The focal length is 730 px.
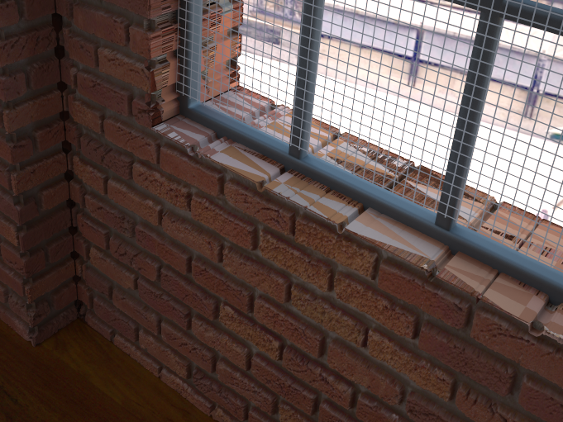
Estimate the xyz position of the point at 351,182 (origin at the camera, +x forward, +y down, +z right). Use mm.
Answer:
(1290, -51, 124)

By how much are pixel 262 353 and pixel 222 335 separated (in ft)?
0.34

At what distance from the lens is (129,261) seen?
1.70 meters

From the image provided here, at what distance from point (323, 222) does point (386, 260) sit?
0.42 ft

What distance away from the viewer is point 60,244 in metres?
1.80

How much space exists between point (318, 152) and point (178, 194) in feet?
0.97

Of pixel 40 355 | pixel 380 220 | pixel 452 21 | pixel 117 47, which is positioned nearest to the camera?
pixel 380 220

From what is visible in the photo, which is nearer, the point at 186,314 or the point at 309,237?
the point at 309,237

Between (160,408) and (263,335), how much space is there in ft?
1.36

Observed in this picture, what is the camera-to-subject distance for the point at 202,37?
4.71 ft

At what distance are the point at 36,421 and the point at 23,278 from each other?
0.32 metres

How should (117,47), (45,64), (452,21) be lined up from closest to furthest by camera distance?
1. (117,47)
2. (45,64)
3. (452,21)

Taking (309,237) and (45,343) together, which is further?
(45,343)

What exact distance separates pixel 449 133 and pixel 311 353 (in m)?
3.82

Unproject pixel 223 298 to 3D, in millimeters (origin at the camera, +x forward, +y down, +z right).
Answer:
(1526, 175, -117)

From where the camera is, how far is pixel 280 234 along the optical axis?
1.35m

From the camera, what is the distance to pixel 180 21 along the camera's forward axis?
4.47 feet

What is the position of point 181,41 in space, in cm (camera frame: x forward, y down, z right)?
(139, -33, -19)

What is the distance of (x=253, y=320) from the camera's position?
152 centimetres

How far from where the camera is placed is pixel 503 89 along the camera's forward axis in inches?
184

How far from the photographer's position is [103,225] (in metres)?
1.73

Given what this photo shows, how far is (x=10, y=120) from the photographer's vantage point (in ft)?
4.94
